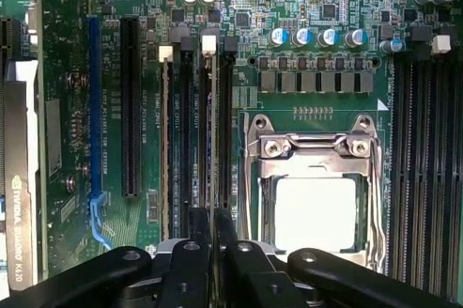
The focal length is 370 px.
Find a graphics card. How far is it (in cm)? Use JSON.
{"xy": [21, 177], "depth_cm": 12.3}
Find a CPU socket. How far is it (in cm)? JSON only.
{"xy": [314, 201], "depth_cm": 19.1}
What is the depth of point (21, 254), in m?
0.123
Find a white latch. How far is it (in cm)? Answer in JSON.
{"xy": [209, 45], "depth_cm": 17.3}
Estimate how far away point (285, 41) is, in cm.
19.3
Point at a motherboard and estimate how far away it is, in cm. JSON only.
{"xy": [323, 0], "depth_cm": 19.3}
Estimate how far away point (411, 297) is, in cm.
8.1
